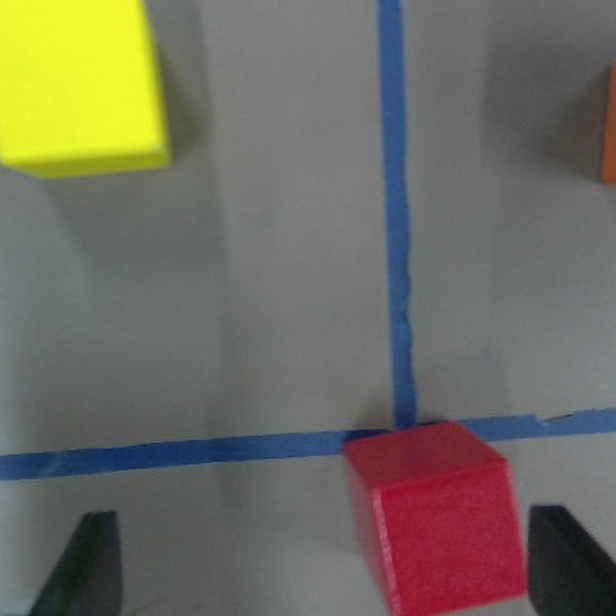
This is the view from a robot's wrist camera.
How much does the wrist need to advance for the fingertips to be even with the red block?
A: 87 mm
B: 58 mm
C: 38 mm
B
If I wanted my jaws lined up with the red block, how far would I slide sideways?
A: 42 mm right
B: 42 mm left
A
